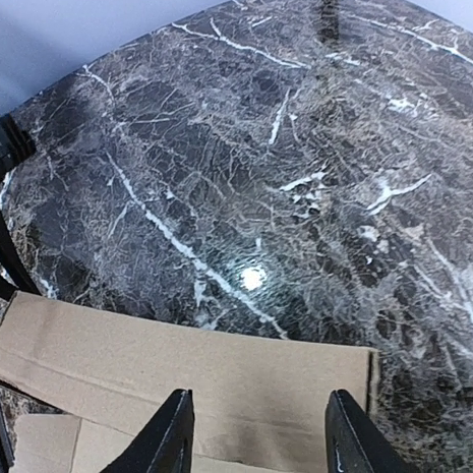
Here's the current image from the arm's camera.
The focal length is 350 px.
**Question:** pointing line of jaws within 1.4 inches of the cardboard @ x=105, y=366
**Answer:** No

